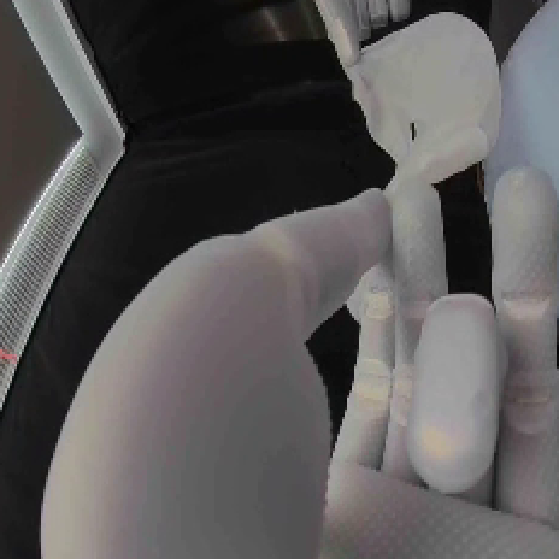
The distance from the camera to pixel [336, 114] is 46 in.
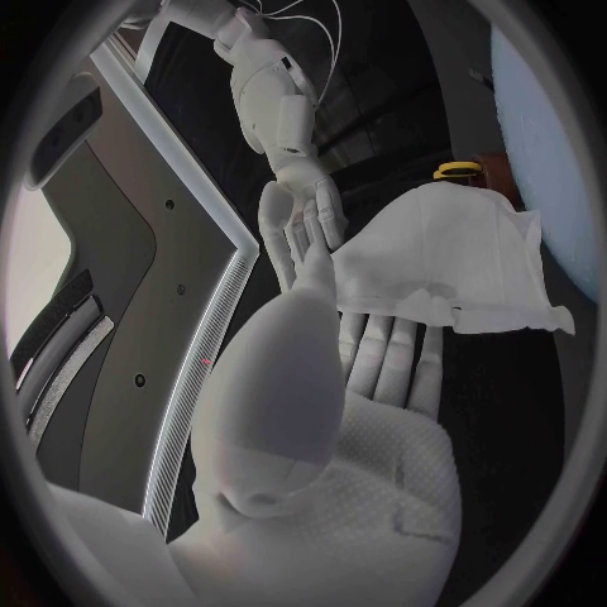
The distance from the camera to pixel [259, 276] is 58 in.
